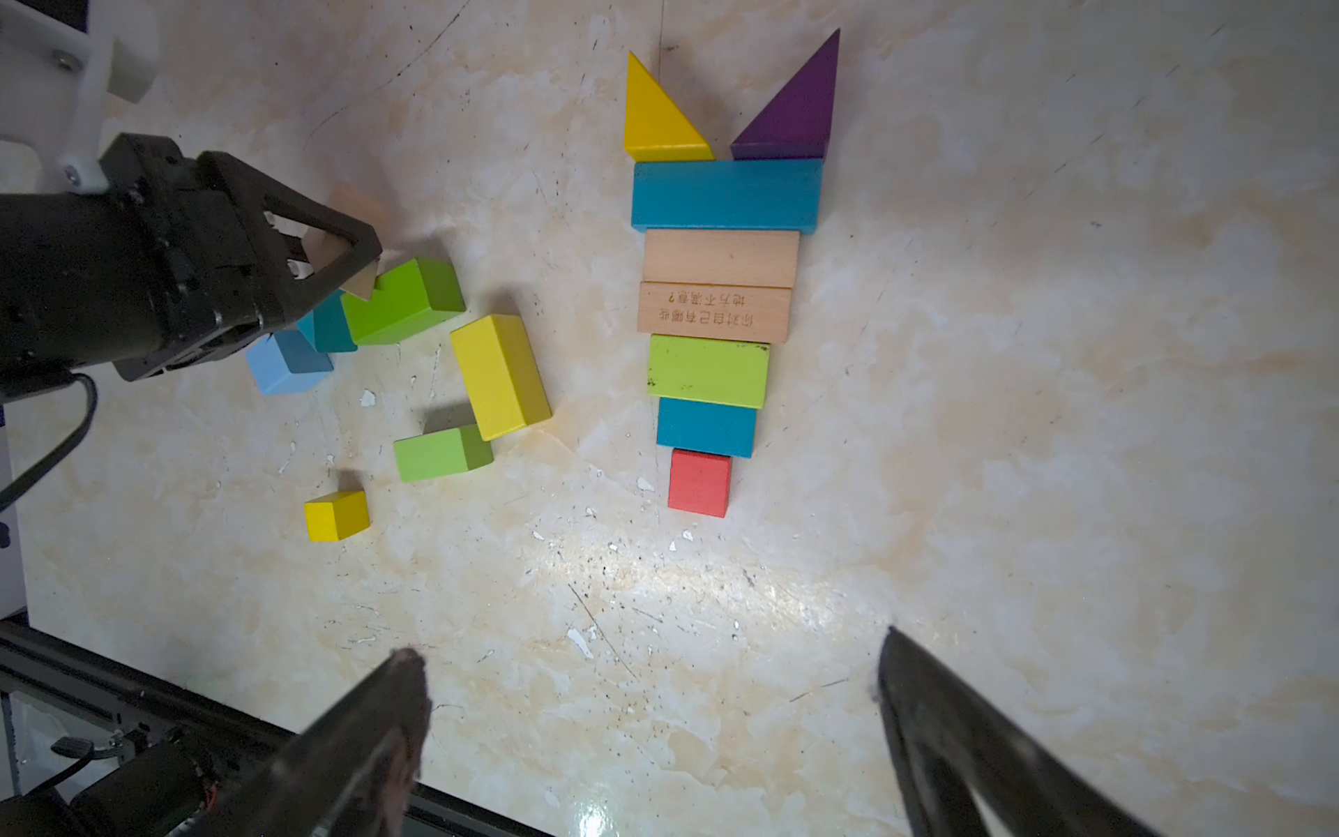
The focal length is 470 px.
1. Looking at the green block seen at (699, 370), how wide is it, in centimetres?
Around 2.9 centimetres
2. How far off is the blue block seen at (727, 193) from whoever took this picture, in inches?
Around 8.8 inches
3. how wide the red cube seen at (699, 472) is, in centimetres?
Around 3.0 centimetres
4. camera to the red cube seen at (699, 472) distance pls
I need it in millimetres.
Around 241 millimetres
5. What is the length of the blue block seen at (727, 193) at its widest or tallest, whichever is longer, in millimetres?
Around 89 millimetres
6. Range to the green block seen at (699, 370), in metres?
Around 0.236 metres
